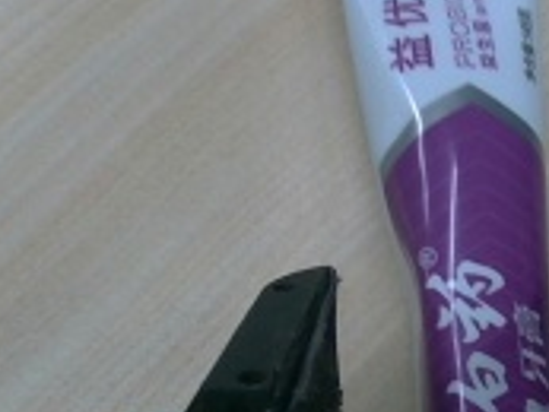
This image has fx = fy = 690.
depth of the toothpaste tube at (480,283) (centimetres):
9.8
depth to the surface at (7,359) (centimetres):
14.9
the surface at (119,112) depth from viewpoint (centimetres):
16.2
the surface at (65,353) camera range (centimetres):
14.8
